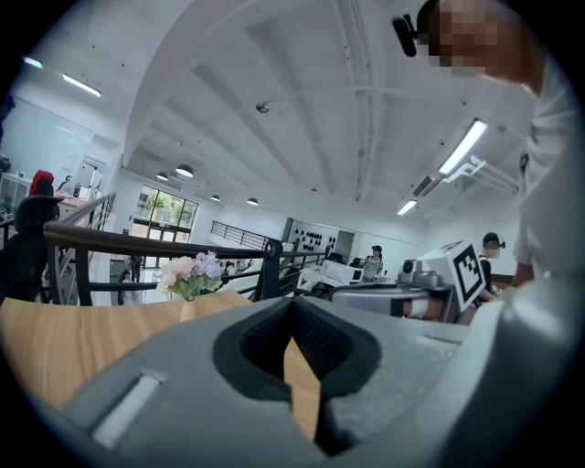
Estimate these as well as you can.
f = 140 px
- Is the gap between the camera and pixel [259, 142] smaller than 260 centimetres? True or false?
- false
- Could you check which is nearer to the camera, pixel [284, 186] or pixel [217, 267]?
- pixel [217, 267]
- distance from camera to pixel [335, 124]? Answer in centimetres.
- 233 centimetres
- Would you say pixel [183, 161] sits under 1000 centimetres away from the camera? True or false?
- true
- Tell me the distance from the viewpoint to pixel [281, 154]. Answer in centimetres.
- 397 centimetres
